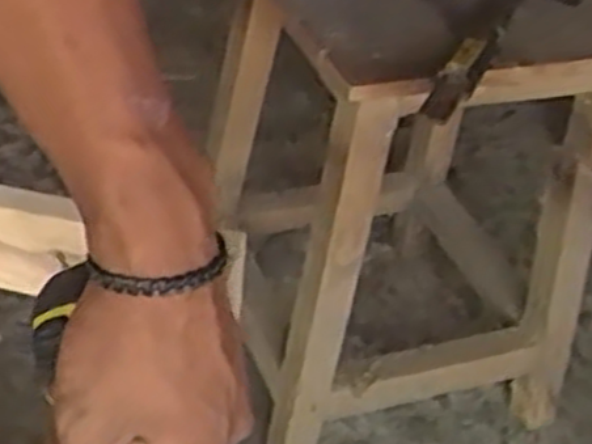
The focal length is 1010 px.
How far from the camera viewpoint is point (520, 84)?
815mm

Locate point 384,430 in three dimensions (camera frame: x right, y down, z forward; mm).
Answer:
(94, 224, 1100)

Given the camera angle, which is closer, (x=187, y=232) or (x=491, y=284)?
(x=187, y=232)

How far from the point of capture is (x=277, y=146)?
154.9 centimetres

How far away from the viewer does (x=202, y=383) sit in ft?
1.242

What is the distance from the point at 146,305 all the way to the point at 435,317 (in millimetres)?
895

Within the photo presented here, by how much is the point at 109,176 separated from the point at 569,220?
2.347 ft

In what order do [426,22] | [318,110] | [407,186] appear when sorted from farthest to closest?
1. [318,110]
2. [407,186]
3. [426,22]

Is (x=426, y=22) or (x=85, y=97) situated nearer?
(x=85, y=97)

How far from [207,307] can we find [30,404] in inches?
29.41

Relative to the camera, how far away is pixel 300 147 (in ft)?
4.938

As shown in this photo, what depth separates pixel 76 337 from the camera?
0.367 metres

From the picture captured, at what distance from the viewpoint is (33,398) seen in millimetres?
1054

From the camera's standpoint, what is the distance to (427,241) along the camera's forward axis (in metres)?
1.305

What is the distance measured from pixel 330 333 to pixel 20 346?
363 millimetres

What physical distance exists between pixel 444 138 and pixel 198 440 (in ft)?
3.605

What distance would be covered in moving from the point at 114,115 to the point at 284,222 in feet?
2.572

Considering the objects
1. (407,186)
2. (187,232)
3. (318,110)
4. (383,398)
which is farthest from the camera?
(318,110)

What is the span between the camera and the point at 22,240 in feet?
1.925

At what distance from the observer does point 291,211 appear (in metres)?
1.095

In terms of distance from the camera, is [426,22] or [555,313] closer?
[426,22]

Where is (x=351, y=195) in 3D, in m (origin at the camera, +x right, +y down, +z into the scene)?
(0.044, -0.021, 0.805)

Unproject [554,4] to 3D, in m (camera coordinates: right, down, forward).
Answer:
(0.230, -0.194, 0.920)
